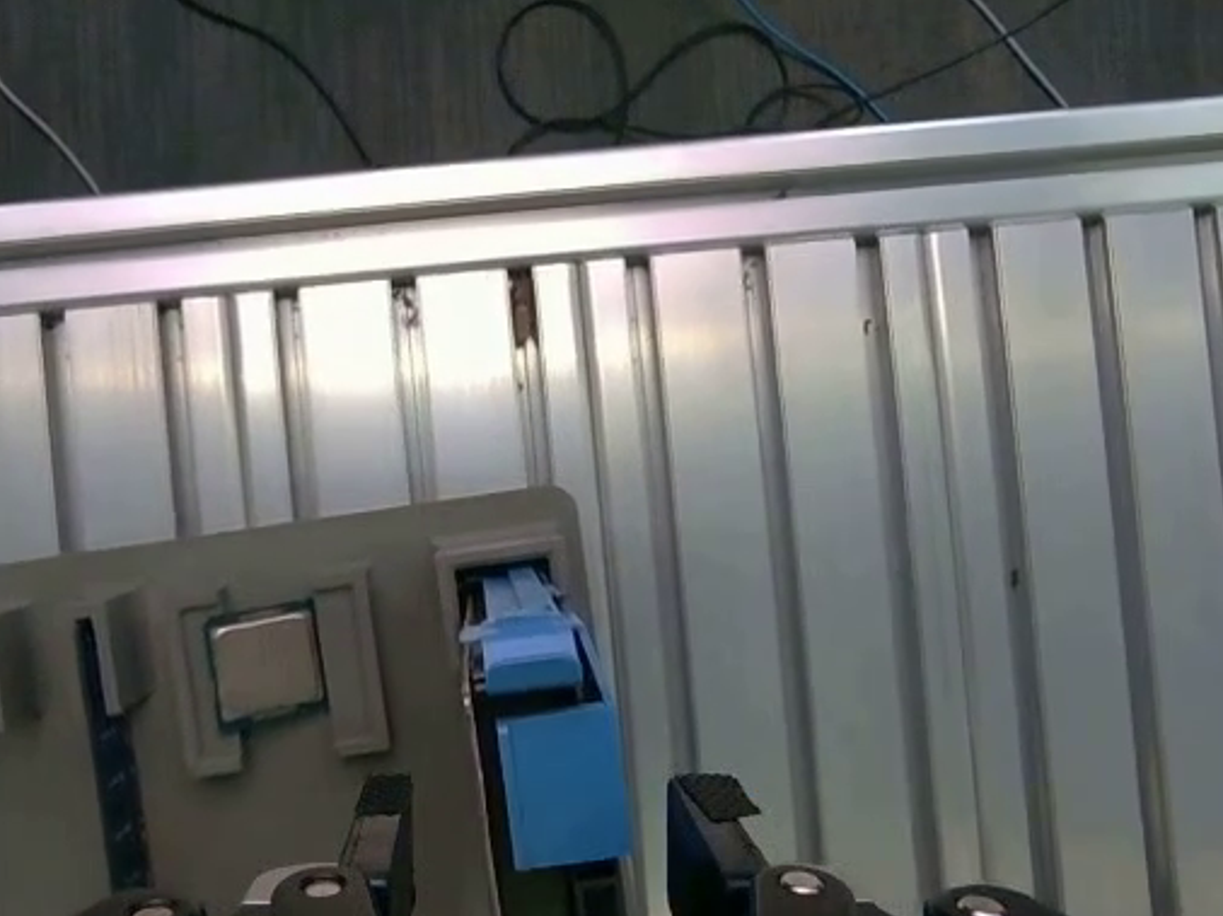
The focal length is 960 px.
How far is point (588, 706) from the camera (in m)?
0.17
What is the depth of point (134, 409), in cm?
32.5
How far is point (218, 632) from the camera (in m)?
0.30
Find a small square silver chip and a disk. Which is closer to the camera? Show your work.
Small square silver chip: pixel (267, 665), depth ~ 30.5 cm
Disk: pixel (549, 762), depth ~ 16.4 cm
Depths: 16.4 < 30.5
Answer: disk
